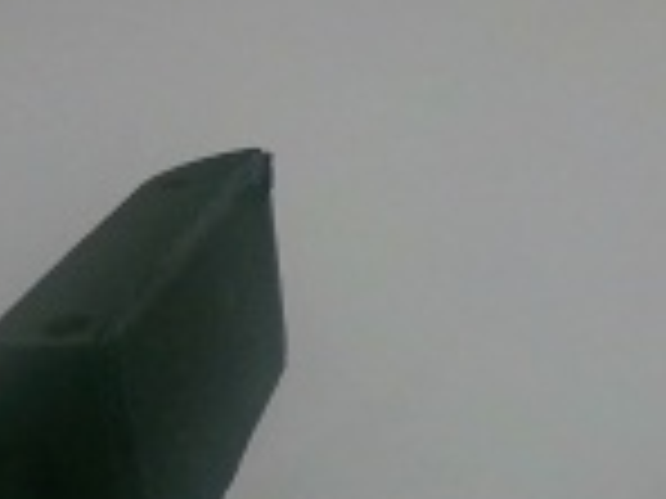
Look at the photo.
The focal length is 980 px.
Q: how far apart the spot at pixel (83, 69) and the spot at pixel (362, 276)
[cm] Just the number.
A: 13.5
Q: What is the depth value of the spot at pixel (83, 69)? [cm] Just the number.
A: 32.8
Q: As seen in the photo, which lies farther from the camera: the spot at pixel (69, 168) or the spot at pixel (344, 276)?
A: spot at pixel (69, 168)
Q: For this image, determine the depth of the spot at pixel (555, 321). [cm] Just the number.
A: 22.5
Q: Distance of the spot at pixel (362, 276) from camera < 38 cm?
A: yes
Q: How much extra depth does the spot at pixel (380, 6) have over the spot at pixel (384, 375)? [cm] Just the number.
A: 14.6
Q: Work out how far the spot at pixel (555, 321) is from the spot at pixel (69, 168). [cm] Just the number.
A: 14.0
